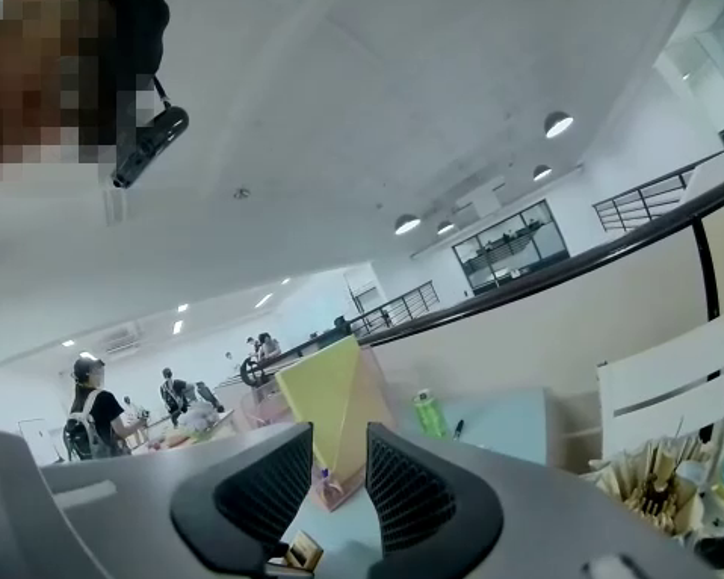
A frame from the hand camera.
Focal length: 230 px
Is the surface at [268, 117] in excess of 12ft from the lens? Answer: No.
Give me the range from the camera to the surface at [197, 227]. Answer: 8.8ft.
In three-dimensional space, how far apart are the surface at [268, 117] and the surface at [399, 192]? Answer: 11.0ft.
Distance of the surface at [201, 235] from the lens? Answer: 9.0ft.
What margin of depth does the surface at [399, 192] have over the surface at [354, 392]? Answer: 14.5ft.
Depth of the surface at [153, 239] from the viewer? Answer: 7.5ft.
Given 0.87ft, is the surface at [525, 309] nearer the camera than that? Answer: No.
